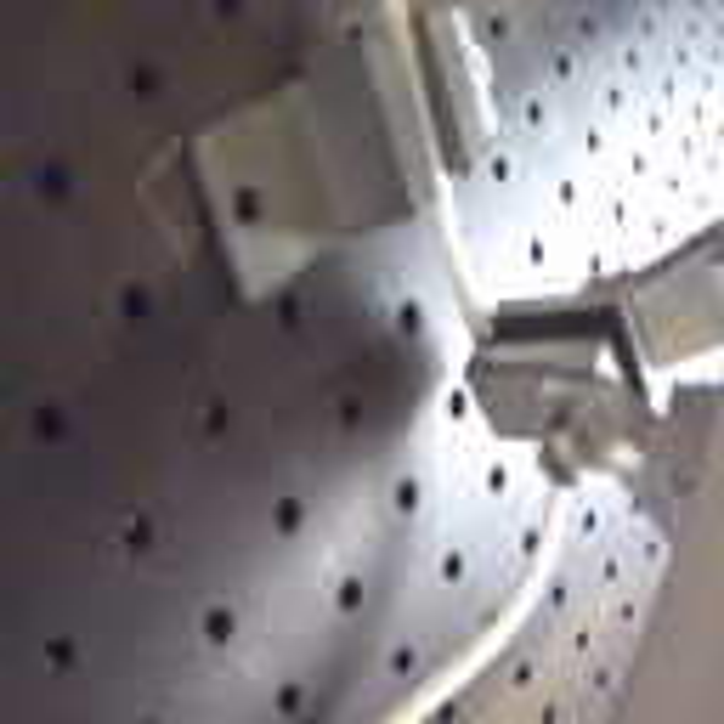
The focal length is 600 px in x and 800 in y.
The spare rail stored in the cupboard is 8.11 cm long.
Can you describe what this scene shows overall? A slightly blurry close-up shows a metal surface covered in rows of dark round holes. Angular grey metal pieces sit on it, and a pale, flexible line runs among them. Bright light glares off the upper right, while the left side is in shadow.
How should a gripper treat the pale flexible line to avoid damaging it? Hold it gently, without yanking or kinking it.
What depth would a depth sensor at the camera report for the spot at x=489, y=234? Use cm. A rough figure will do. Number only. 17
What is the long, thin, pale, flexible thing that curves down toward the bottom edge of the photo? A cable.
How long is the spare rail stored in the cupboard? The spare rail is 8.11 cm long.
